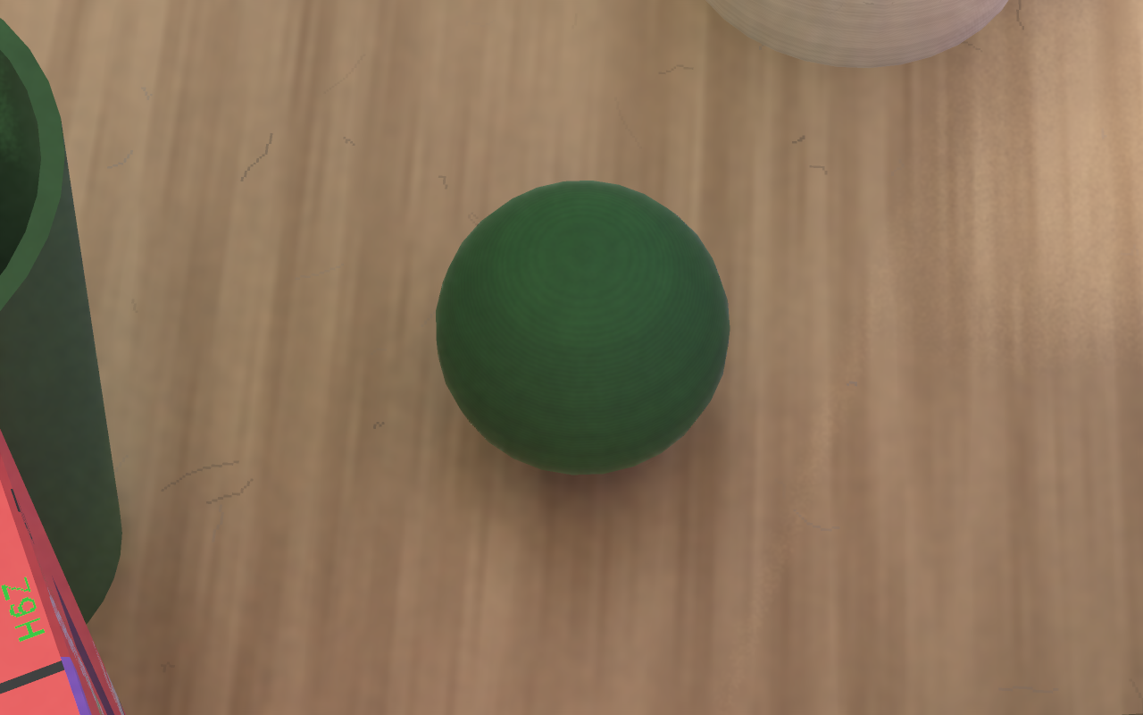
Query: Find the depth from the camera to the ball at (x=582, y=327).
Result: 15.2 in.
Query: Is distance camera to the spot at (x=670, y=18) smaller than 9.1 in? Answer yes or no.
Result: No.
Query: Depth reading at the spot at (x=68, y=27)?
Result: 18.4 in.
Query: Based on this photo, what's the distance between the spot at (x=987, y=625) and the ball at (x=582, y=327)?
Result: 3.4 in.
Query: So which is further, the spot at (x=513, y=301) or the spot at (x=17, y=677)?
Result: The spot at (x=513, y=301).
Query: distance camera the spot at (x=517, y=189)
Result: 17.7 in.
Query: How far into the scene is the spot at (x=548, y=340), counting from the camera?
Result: 15.2 in.
